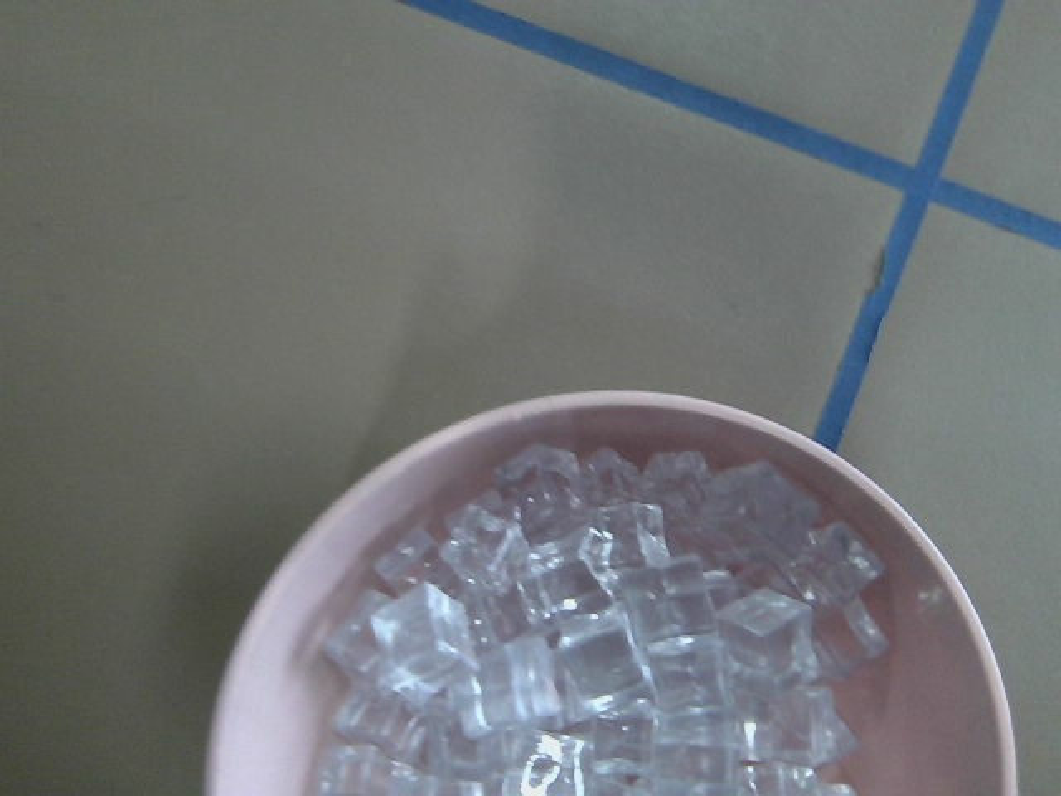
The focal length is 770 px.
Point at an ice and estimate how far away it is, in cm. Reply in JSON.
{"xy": [421, 629], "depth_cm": 21.8}
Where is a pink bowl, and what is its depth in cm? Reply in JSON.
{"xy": [925, 708], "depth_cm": 21.5}
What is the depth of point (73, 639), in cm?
28.7
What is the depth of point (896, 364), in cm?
29.1
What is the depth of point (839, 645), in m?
0.230
